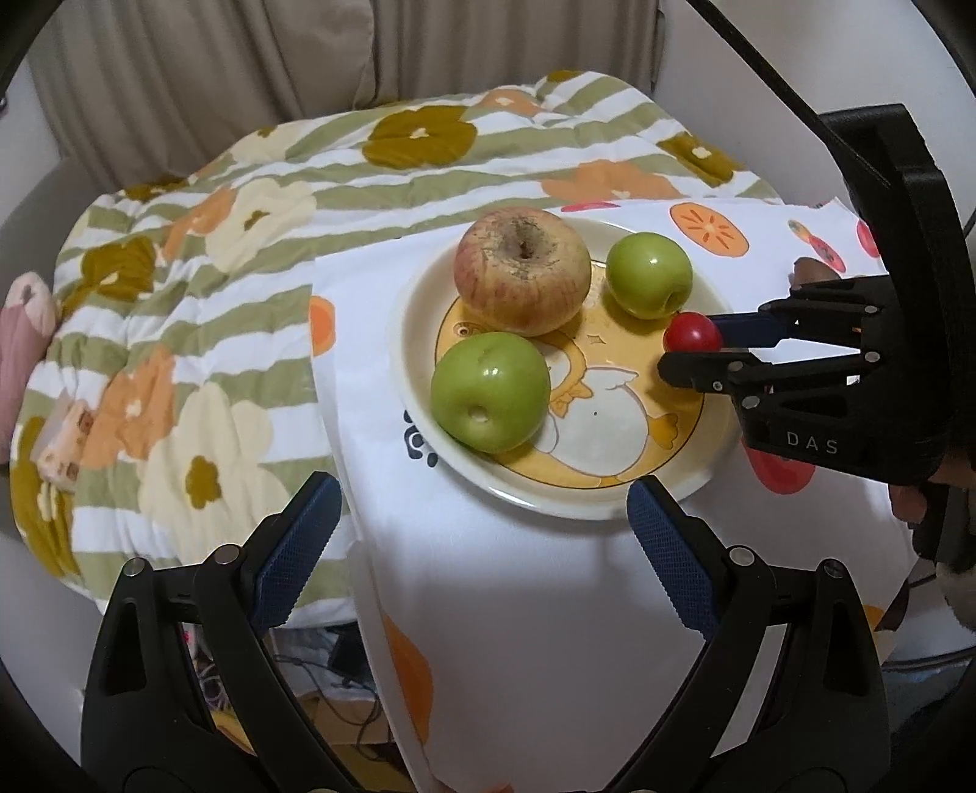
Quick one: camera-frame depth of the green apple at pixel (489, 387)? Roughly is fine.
15 centimetres
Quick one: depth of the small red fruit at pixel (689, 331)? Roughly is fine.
16 centimetres
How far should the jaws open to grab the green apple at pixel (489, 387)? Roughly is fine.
5 centimetres
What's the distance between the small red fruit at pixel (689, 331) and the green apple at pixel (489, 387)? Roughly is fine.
10 centimetres
